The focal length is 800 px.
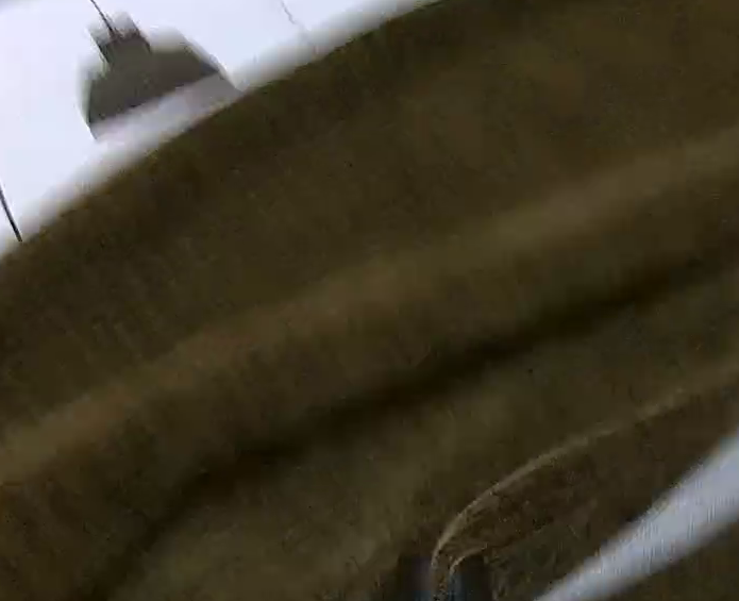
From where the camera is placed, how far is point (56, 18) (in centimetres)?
31.7

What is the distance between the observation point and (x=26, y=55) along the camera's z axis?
30.1 cm

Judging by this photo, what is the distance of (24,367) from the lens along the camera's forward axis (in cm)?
20.6

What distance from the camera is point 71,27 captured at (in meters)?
0.314

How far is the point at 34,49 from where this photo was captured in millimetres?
304

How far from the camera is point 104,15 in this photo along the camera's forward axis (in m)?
0.318

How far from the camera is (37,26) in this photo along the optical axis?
1.027ft

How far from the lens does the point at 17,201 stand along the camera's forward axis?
256 millimetres
